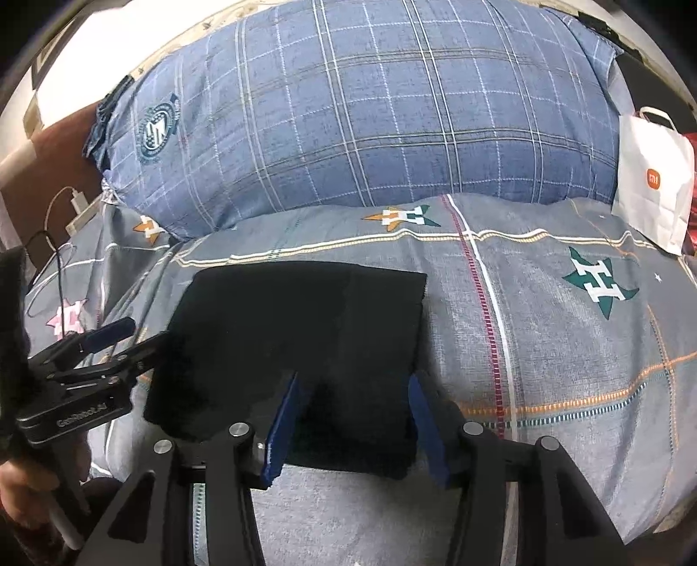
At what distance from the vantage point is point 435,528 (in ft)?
0.381

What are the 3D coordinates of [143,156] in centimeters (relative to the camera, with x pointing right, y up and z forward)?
(-46.0, 33.9, 39.2)

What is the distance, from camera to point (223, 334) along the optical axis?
0.580ft

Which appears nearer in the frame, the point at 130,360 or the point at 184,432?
the point at 130,360

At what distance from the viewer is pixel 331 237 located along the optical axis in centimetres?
33.4

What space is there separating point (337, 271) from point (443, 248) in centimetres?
14.5

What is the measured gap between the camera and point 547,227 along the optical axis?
26.3 cm

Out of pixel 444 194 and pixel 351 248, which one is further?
pixel 444 194

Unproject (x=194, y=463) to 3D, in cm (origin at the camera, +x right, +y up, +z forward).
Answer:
(-4.8, -4.7, 6.2)

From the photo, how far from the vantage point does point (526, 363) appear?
0.170m

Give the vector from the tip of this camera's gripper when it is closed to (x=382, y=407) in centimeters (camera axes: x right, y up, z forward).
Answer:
(1.6, -1.5, 0.5)

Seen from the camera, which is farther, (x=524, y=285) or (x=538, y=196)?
(x=538, y=196)

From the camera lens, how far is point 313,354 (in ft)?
0.516

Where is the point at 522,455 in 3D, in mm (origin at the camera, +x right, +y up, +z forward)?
(55, -46, 63)

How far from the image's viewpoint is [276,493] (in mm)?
149

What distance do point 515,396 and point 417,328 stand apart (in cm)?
9.3

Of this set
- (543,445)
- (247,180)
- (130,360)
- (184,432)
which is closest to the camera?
(543,445)

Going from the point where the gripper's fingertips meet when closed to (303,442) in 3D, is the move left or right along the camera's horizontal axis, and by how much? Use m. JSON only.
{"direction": "left", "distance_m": 0.027}

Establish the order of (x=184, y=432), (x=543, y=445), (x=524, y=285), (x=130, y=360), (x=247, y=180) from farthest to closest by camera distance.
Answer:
(x=247, y=180) > (x=524, y=285) > (x=184, y=432) > (x=130, y=360) > (x=543, y=445)

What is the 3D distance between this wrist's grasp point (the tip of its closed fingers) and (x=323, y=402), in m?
0.025

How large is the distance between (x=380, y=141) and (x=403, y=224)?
15.6 centimetres

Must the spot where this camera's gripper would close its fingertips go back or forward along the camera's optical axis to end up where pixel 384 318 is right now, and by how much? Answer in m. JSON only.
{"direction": "forward", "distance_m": 0.032}

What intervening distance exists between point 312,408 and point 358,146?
386 millimetres

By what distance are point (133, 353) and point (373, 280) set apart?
0.165 meters

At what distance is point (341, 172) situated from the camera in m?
0.397

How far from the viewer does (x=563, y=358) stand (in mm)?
162

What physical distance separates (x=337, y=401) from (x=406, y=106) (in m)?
0.417
